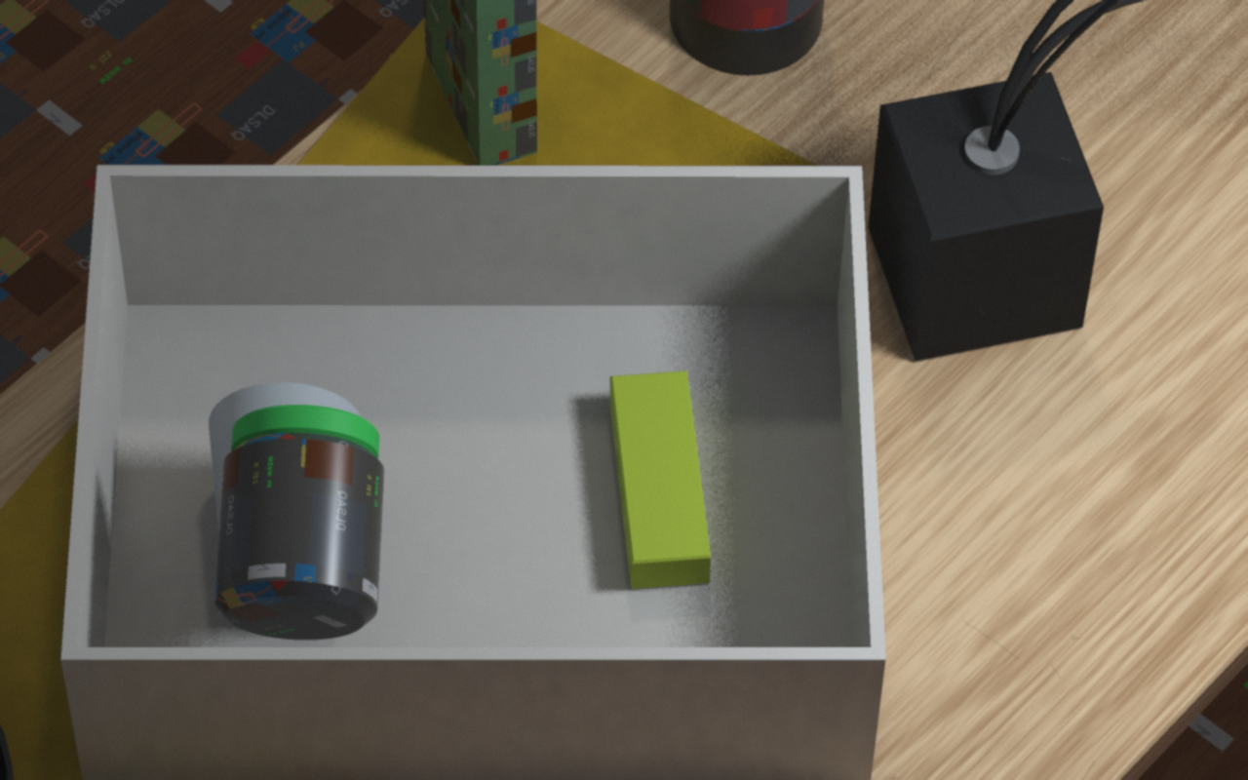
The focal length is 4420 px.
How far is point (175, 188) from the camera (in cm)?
231.4
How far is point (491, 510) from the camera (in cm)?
233.0
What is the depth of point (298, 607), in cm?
216.3
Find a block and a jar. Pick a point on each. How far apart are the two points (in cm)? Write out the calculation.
Block: pixel (659, 480), depth ≈ 231.0 cm
Jar: pixel (300, 524), depth ≈ 215.4 cm
Offset in the image plane ≈ 17.7 cm
Depth offset = 231.0 - 215.4 = 15.6 cm
Distance = √(offset in the image plane² + depth offset²) = √(17.7² + 15.6²) = 23.6 cm
